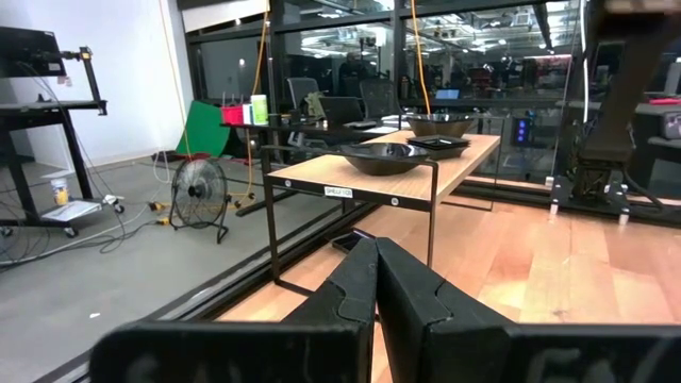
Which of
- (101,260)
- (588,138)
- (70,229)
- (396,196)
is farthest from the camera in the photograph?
(70,229)

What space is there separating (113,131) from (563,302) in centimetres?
506.6

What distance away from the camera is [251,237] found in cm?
267.1

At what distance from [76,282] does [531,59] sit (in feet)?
13.124

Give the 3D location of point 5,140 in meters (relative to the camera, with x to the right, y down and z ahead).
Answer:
(-2.380, -0.376, 2.405)

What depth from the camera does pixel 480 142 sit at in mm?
593

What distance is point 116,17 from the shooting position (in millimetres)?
4058

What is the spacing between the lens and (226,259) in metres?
2.369

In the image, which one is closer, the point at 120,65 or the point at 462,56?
the point at 462,56

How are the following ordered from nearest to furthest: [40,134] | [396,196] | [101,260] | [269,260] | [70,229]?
[396,196]
[269,260]
[101,260]
[70,229]
[40,134]

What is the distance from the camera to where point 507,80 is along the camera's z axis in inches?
131.12

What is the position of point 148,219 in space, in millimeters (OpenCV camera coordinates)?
(-1781, 232, 3124)

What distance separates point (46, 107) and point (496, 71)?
3.814 metres

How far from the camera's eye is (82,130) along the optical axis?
3986 millimetres

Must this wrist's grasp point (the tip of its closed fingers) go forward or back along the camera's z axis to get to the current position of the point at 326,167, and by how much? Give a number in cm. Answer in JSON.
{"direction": "forward", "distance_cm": 32.3}

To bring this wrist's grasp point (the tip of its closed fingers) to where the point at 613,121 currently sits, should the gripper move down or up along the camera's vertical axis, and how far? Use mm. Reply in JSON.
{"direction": "up", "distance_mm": 137}

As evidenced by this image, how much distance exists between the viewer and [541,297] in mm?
404

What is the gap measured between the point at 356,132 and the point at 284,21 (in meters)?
2.370

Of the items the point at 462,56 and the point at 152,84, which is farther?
the point at 152,84

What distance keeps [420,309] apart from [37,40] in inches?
145.56

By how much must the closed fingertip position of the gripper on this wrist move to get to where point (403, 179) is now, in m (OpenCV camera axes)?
(0.055, -0.035, 0.265)

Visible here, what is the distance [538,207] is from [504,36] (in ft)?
10.476

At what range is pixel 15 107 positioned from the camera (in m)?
2.314

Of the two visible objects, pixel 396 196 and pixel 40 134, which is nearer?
pixel 396 196

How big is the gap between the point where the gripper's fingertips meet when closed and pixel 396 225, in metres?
0.513

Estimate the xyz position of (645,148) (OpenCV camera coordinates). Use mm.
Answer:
(974, -148, 1099)

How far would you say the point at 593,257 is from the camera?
48.7 cm
